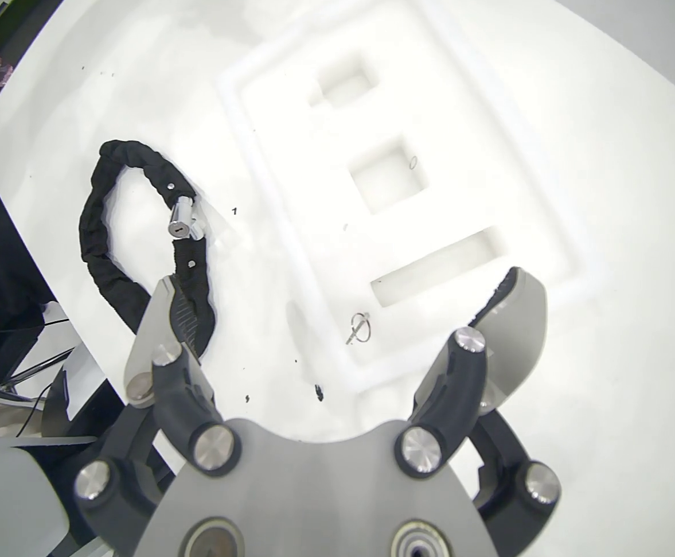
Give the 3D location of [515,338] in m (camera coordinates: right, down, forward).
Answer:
(0.049, 0.017, 0.077)

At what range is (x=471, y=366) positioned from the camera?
74 millimetres

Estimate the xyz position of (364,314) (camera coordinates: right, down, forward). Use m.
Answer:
(0.019, 0.027, 0.214)

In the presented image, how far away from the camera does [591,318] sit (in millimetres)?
215

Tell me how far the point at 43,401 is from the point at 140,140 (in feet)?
2.69

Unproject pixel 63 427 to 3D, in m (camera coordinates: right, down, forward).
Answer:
(-0.641, 0.352, 0.592)

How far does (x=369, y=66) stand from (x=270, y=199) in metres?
0.14

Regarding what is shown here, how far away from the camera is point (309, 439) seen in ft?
0.86

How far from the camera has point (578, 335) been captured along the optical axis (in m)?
0.22

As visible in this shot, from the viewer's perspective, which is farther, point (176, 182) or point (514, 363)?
point (176, 182)

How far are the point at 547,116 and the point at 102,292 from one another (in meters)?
0.46

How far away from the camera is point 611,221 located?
210mm

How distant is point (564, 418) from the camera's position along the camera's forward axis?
8.65 inches

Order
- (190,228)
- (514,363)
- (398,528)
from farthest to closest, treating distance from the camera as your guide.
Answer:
(190,228), (514,363), (398,528)

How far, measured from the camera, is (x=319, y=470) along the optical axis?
2.27 inches

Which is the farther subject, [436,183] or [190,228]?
[190,228]

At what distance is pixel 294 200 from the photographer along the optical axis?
8.75 inches

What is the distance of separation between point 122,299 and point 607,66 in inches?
20.19

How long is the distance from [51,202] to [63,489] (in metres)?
0.60

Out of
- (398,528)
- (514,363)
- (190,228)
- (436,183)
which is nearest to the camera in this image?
(398,528)

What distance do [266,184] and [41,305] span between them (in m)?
0.64

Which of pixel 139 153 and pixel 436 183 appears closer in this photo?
pixel 436 183

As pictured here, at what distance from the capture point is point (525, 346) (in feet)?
0.25
